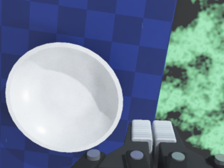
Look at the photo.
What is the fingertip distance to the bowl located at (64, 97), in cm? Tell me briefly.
approx 9.6 centimetres

